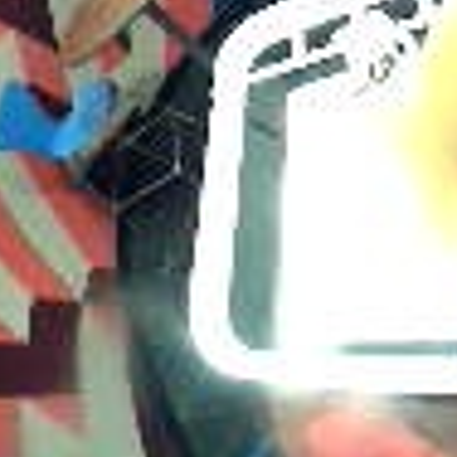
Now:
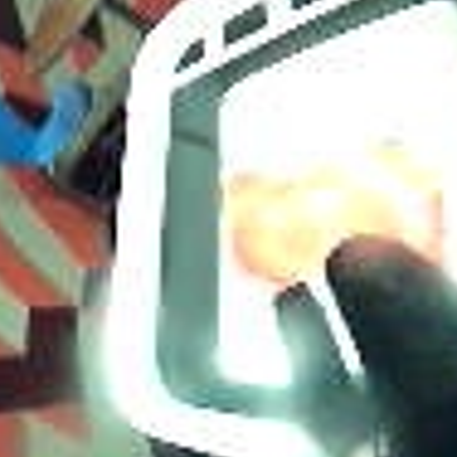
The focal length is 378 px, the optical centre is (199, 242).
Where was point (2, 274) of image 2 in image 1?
[9, 261]
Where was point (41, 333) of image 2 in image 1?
[43, 323]
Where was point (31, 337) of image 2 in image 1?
[33, 326]
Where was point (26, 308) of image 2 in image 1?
[30, 297]
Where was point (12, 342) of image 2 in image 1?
[13, 329]
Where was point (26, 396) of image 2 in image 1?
[25, 383]
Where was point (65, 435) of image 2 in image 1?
[61, 426]
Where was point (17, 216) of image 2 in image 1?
[28, 205]
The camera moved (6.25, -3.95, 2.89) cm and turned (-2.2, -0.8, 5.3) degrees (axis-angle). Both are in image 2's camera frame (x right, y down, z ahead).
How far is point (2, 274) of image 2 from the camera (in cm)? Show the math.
In image 1: (9, 261)
Lens distortion: too large to triangulate
Estimated depth ≈ 155.1 cm
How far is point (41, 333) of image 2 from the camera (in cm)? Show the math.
In image 1: (43, 323)
Lens distortion: too large to triangulate
Estimated depth ≈ 150.5 cm
